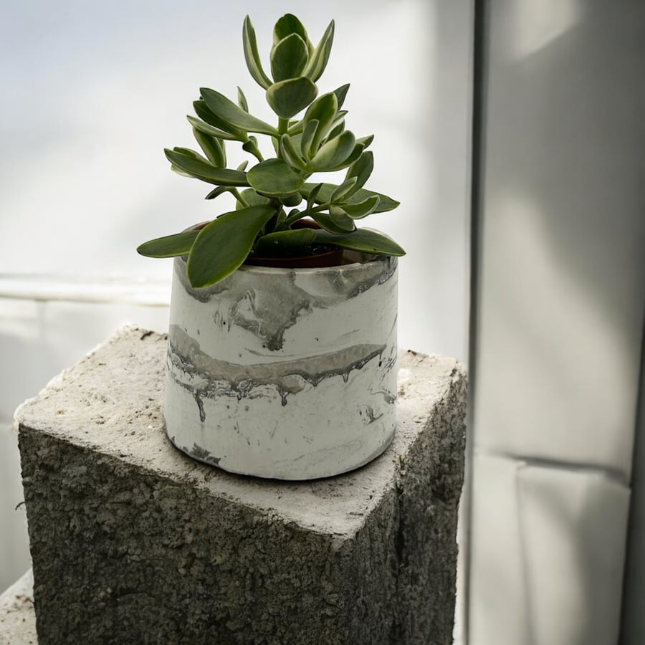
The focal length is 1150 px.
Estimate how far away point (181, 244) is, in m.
0.546
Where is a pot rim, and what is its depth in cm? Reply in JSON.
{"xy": [314, 271], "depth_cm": 52.6}
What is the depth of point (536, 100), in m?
0.773
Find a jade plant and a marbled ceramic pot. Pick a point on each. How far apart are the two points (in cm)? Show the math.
Jade plant: at (279, 173), depth ≈ 52.3 cm
Marbled ceramic pot: at (284, 368), depth ≈ 53.3 cm
Difference in the image plane ≈ 8.9 cm
Depth difference = 53.3 − 52.3 = 1.0 cm
Distance = √(difference in the image plane² + depth difference²) = √(8.9² + 1.0²) = 9.0 cm
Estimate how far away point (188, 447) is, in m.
0.572
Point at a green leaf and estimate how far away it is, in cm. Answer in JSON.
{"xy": [352, 199], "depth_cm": 55.5}
